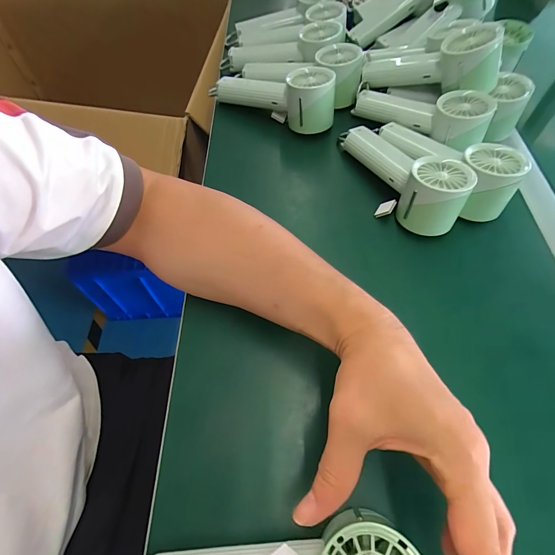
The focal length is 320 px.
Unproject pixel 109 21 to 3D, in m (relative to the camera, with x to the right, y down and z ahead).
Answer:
(-0.465, -0.709, 0.888)

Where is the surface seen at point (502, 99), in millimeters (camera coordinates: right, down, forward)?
(270, -213, 386)

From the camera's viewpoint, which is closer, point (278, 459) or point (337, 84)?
point (278, 459)

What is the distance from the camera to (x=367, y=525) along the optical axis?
0.602ft

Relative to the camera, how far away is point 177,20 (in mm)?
821

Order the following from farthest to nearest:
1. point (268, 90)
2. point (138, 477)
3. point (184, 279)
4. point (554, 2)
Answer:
point (554, 2) > point (268, 90) > point (138, 477) > point (184, 279)

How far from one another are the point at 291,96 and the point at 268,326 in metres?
0.30

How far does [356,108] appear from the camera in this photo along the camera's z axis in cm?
45.8

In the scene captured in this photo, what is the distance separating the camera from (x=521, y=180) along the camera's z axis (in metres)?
0.32

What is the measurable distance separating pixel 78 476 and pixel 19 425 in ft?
0.28

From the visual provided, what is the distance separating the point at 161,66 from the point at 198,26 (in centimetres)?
16.7

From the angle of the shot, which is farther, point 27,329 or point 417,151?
point 417,151

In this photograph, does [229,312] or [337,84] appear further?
[337,84]

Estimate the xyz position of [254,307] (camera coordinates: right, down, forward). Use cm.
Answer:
(-2.0, 2.5, 27.2)

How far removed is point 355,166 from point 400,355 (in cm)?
29.0

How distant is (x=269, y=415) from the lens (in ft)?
0.90

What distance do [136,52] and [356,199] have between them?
88.8 centimetres

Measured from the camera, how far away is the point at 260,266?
9.66 inches

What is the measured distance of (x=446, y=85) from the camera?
40.1cm

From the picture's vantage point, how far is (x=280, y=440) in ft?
0.86

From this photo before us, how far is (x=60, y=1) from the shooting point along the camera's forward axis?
873 millimetres

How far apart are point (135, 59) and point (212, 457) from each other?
106.0 cm

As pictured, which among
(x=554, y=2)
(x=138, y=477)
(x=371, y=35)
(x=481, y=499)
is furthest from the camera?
(x=554, y=2)
